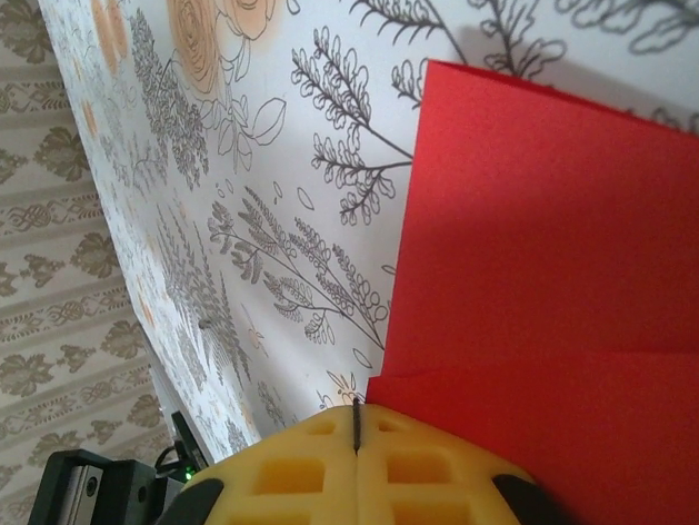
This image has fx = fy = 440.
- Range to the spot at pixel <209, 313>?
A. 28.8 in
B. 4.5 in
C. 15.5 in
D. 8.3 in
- D
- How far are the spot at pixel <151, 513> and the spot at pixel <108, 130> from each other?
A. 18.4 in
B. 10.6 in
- B
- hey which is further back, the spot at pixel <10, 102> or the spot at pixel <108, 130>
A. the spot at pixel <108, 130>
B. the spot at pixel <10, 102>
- B
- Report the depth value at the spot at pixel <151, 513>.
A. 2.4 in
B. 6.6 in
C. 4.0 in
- B
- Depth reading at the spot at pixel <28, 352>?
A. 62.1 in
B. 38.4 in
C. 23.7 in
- C
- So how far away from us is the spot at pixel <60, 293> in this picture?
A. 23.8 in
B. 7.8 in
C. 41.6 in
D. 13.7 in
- A
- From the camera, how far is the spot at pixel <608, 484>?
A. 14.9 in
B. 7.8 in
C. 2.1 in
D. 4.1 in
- C
